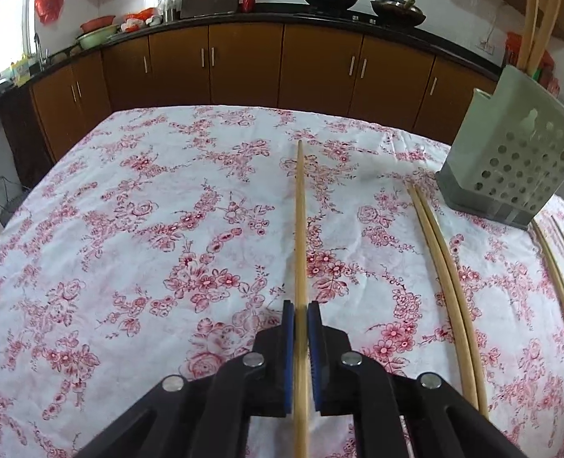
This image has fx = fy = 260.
If you stretched a string from the point at (343,365) straight to the point at (81,244), how long would it be?
Options: 94 mm | 183 mm
183 mm
depth of the point at (81,244)
Options: 296 mm | 144 mm
144 mm
How much is the distance from the point at (389,80) to the point at (237,95)?
Options: 418 mm | 1444 mm | 777 mm | 225 mm
777 mm
What's the straight distance from the point at (105,179) over to the point at (349,343)?
Options: 840 mm | 443 mm | 234 mm
234 mm
The point at (237,95) closer than 500 mm to the lens?
Options: Yes | No
No
